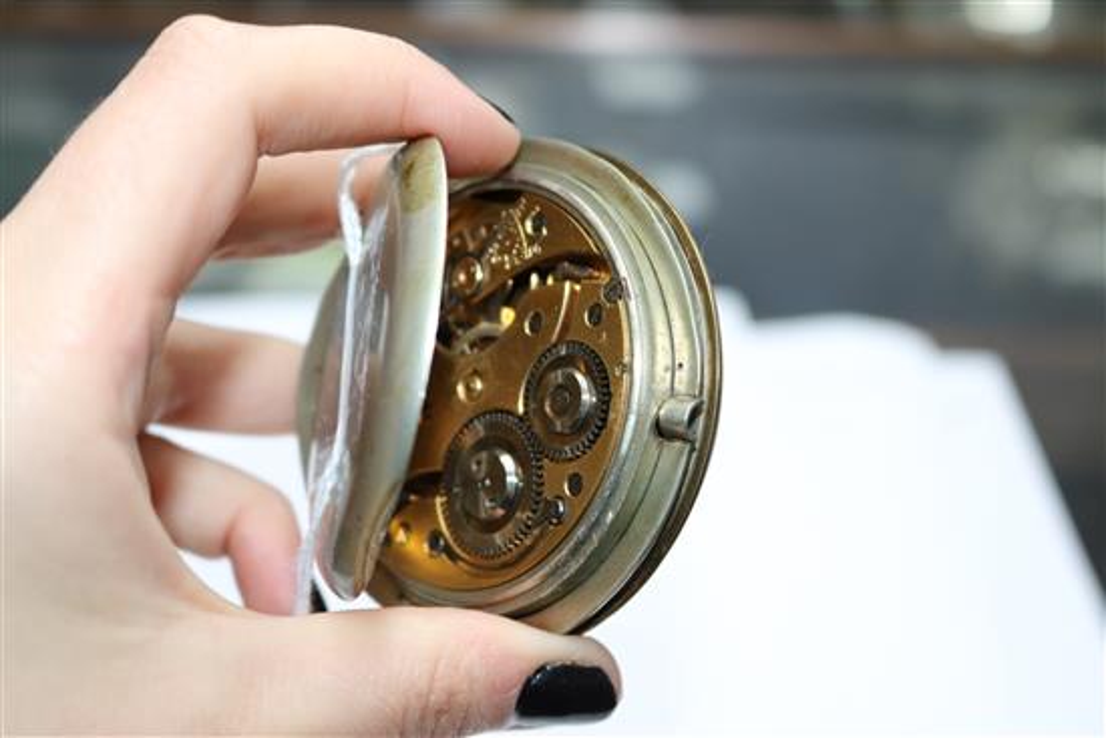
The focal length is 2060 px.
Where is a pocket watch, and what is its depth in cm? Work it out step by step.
Position in the image: (509, 389)
Opposite edges: (457, 606), (570, 147)
Apparent size = sqrt((570 - 457)**2 + (606 - 147)**2) = 473 px
Actual size ~ 5.7 cm
Distance = focal length * actual size / apparent size = 2060 * 5.7 / 473 = 24.8 cm
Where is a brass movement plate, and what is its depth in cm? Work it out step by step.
Position in the image: (491, 366)
Opposite edges: (459, 588), (547, 198)
Apparent size = sqrt((547 - 459)**2 + (588 - 198)**2) = 400 px
Actual size ~ 5.0 cm
Distance = focal length * actual size / apparent size = 2060 * 5.0 / 400 = 25.8 cm
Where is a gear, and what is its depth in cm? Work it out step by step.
Position in the image: (491, 485)
Opposite edges: (485, 558), (499, 411)
Apparent size = sqrt((499 - 485)**2 + (558 - 411)**2) = 148 px
Actual size ~ 1.8 cm
Distance = focal length * actual size / apparent size = 2060 * 1.8 / 148 = 25.1 cm
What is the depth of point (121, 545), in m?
0.23
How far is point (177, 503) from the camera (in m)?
0.31
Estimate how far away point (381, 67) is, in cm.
26.3
